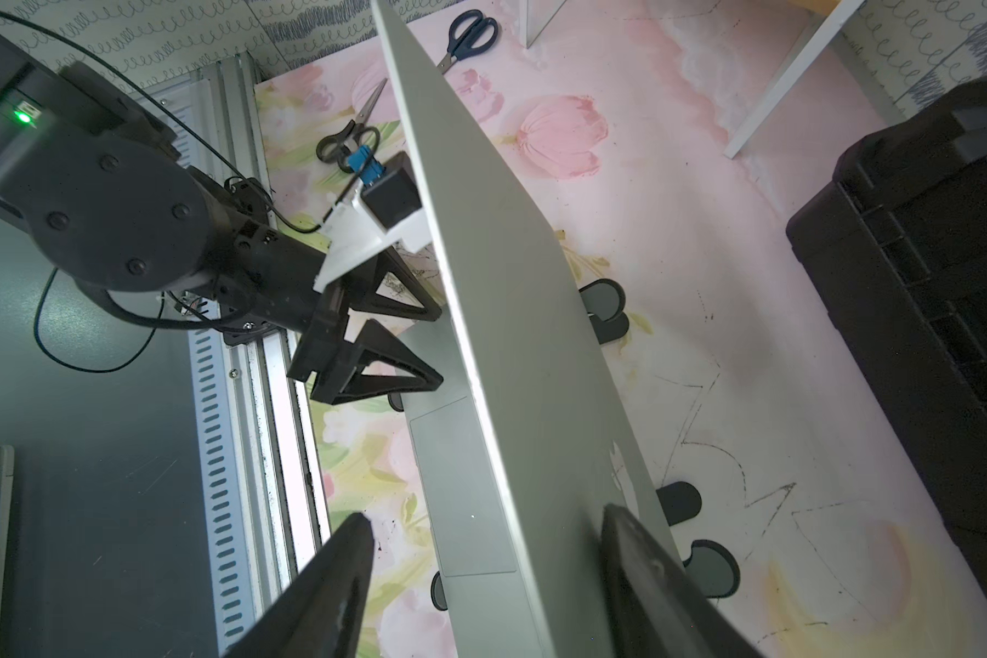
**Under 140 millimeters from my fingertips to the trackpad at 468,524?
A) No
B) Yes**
A

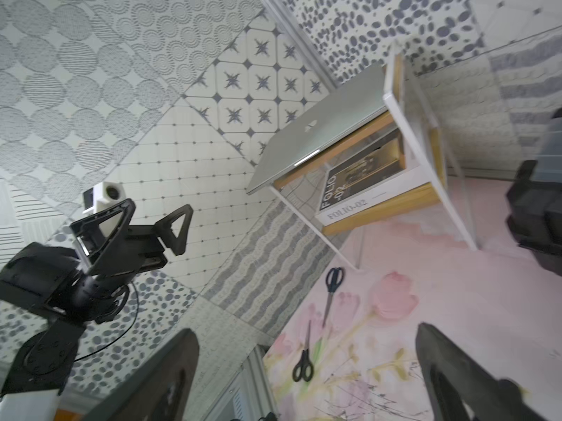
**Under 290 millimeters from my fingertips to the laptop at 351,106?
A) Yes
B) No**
B

